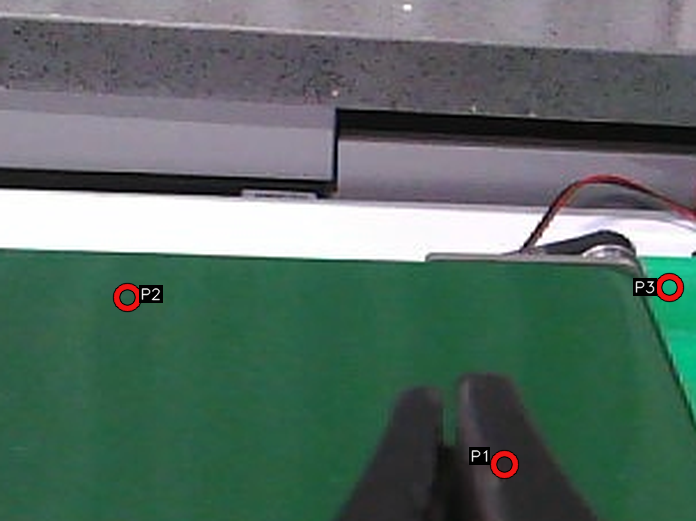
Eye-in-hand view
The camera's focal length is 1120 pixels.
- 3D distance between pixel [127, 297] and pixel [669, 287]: 20.5 cm.
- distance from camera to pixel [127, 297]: 35.4 cm.
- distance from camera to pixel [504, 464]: 9.4 cm.
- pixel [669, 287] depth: 42.8 cm.
